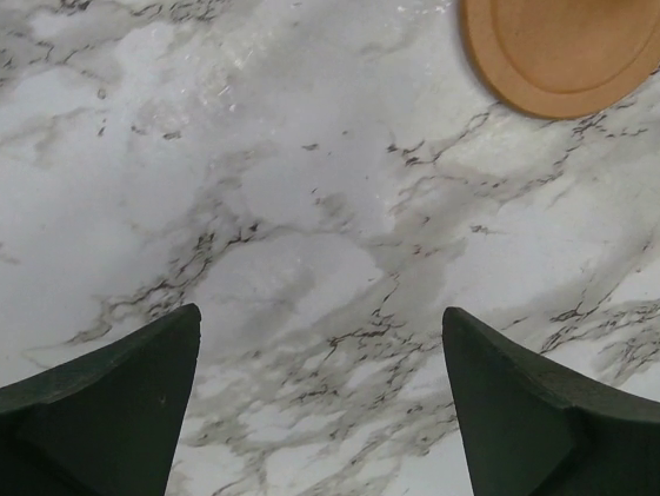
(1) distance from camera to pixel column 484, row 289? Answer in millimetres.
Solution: Looks like 215 millimetres.
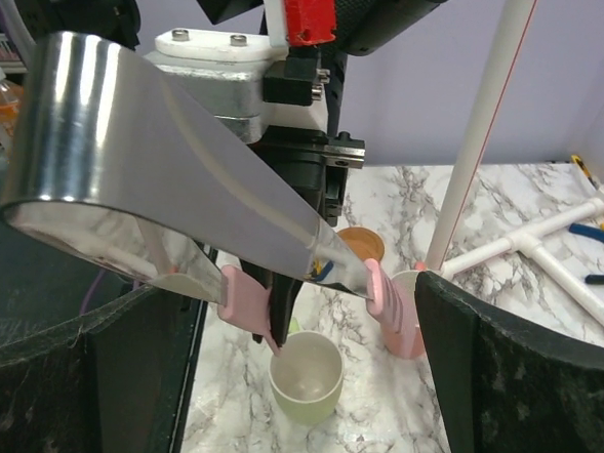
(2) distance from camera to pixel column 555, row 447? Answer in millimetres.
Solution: Looks like 64 millimetres.
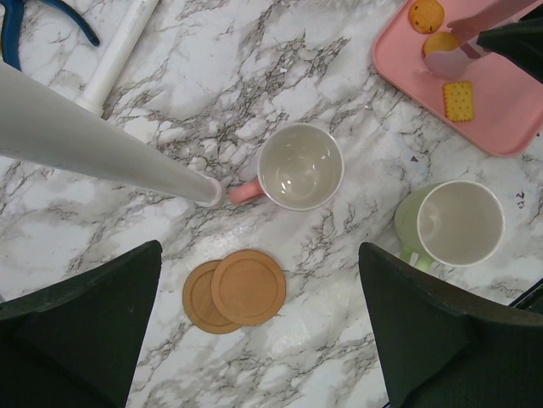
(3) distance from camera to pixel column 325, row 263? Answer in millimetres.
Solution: Looks like 409 millimetres.
